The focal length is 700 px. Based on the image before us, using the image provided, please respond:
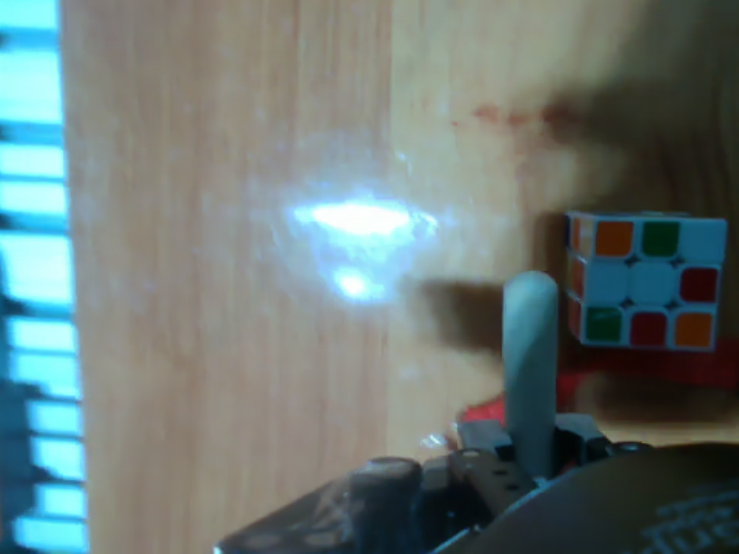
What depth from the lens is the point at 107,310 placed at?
0.373 m

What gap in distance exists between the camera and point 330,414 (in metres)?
0.368

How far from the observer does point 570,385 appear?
0.348m

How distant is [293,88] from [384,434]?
0.599 feet

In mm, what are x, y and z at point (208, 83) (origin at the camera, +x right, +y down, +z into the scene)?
(-79, -95, 351)

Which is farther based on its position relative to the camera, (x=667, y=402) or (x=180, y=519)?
(x=180, y=519)

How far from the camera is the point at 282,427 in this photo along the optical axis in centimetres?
37.1

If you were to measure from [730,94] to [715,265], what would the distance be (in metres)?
0.098

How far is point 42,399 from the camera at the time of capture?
0.386 metres

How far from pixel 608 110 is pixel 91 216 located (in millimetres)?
265

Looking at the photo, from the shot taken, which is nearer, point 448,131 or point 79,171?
point 448,131

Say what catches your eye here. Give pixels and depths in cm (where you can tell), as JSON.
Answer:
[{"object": "drumstick", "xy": [530, 362]}, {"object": "cube", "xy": [647, 280], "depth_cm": 28.4}]

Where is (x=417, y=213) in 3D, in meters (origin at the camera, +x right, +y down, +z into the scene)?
(0.024, -0.032, 0.348)

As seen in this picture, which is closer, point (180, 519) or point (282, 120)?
point (282, 120)

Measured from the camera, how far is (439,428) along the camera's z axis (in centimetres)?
36.2

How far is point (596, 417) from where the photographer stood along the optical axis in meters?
0.351

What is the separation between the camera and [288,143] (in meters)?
0.351

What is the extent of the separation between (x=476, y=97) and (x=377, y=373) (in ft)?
0.484
